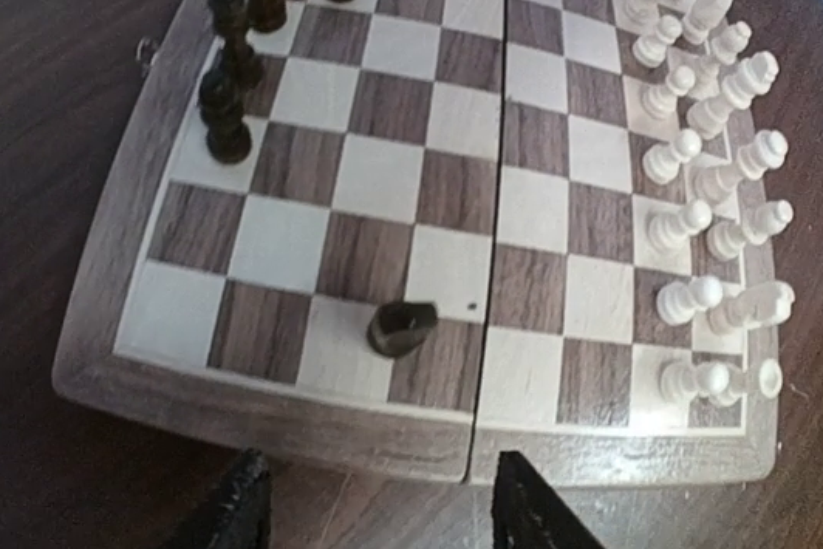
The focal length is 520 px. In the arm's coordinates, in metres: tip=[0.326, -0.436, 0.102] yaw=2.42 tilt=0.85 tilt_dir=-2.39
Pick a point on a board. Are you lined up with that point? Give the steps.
Board: at (450, 130)
Spot straight below the gripper: (360, 457)
Error right in the picture ~ 0.033 m
Error up in the picture ~ 0.117 m
Picture right, in the arm's axes = (cos(yaw), sin(yaw)) = (cos(2.42), sin(2.42)) = (-0.751, 0.661)
Picture up, in the arm's axes = (-sin(yaw), cos(yaw)) = (-0.661, -0.751)
Move = error right * picture right + error up * picture up = 0.033 * (-0.751, 0.661) + 0.117 * (-0.661, -0.751) = (-0.102, -0.066) m
Goal = tip + move = (0.326, -0.436) + (-0.102, -0.066) = (0.224, -0.502) m
Length of the move = sqrt((-0.102)**2 + (-0.066)**2) = 0.121 m
Lined up (within 0.02 m)? 0.121 >= 0.02, so no
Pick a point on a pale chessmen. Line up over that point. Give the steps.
Pale chessmen: at (763, 221)
Spot straight below the gripper: (360, 457)
Error right in the picture ~ 0.149 m
Error up in the picture ~ 0.071 m
Picture right, in the arm's axes = (cos(yaw), sin(yaw)) = (cos(2.42), sin(2.42)) = (-0.751, 0.661)
Picture up, in the arm's axes = (-sin(yaw), cos(yaw)) = (-0.661, -0.751)
Move = error right * picture right + error up * picture up = 0.149 * (-0.751, 0.661) + 0.071 * (-0.661, -0.751) = (-0.159, 0.045) m
Goal = tip + move = (0.326, -0.436) + (-0.159, 0.045) = (0.167, -0.391) m
Length of the move = sqrt((-0.159)**2 + 0.045**2) = 0.165 m
Lined up before the move (within 0.02 m)? 0.165 >= 0.02, so no
